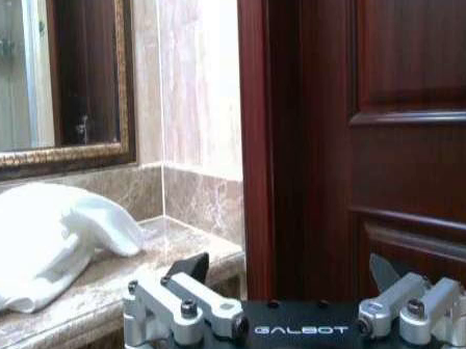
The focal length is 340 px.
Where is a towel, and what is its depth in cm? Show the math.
Position in the image: (30, 246)
Edge pixels: (1, 193), (59, 295)
Span in pixels = sqrt((59 - 1)^2 + (295 - 193)^2) = 117 px
Real span: about 21.3 cm
Distance from the camera = focal length * real span / span in pixels = 340 * 21.3 / 117 = 61.9 cm
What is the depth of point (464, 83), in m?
0.526
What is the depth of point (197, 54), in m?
0.863
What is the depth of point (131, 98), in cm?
92.0
